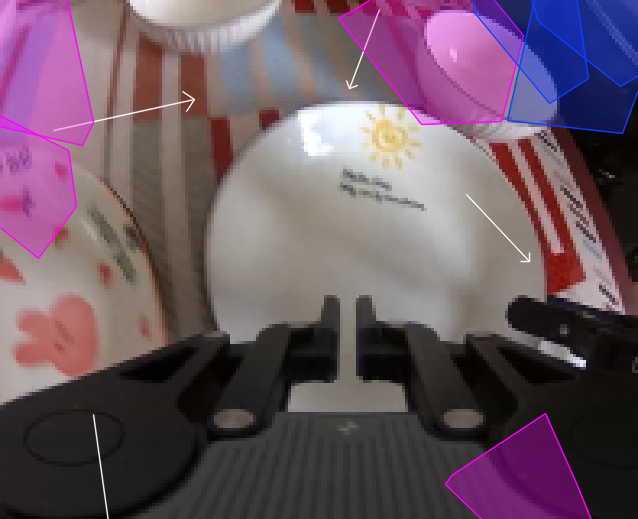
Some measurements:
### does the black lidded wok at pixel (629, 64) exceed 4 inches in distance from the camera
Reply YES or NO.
YES.

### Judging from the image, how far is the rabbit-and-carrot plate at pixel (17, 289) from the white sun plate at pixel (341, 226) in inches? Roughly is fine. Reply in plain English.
Roughly 8 inches in a straight line.

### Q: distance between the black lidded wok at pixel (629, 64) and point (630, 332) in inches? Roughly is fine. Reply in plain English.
Approximately 11 inches.

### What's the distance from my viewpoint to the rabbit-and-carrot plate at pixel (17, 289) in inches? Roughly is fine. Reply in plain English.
It's 7 inches away.

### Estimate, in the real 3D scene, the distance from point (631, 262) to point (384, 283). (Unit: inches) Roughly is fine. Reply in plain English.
Approximately 14 inches.

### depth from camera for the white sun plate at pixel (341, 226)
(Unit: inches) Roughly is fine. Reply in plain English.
About 9 inches.

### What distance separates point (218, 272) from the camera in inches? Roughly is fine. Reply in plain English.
Close to 7 inches.

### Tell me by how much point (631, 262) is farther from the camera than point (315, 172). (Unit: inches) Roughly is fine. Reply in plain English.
Roughly 5 inches farther from the camera.

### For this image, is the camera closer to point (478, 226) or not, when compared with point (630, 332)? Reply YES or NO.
NO.

